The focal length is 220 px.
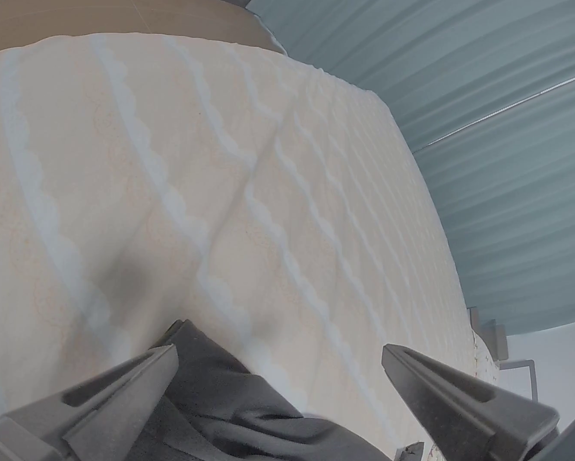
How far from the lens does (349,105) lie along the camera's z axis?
511 millimetres

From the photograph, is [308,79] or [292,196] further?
[308,79]

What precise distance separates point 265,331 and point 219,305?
44 mm

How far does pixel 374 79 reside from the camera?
124.8 centimetres

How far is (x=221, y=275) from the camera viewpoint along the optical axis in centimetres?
15.3

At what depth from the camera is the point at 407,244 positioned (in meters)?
0.475

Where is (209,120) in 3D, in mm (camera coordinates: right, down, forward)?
(-70, -101, 186)

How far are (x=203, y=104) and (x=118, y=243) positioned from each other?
0.146m

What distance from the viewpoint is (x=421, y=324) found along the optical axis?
0.416 metres

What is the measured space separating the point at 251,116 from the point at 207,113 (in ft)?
0.182

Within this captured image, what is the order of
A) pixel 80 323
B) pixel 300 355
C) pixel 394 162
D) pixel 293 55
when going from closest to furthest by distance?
1. pixel 80 323
2. pixel 300 355
3. pixel 394 162
4. pixel 293 55

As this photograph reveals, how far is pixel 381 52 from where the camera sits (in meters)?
1.145

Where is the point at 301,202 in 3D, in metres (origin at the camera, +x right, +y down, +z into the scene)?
(0.016, -0.031, 0.247)

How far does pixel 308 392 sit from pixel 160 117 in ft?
0.855

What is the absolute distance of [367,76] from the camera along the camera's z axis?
1.265 metres

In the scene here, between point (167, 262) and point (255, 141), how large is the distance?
0.151 m

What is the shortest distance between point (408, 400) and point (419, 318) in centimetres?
43.2

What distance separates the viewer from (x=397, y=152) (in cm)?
74.5

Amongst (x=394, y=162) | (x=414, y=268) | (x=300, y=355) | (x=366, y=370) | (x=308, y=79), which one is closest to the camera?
(x=300, y=355)

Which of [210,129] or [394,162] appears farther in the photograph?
[394,162]

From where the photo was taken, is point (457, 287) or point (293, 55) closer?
point (457, 287)

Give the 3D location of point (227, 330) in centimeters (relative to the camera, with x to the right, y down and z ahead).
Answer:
(-4.1, 6.8, 14.2)

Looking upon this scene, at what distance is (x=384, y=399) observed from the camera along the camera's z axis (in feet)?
0.816
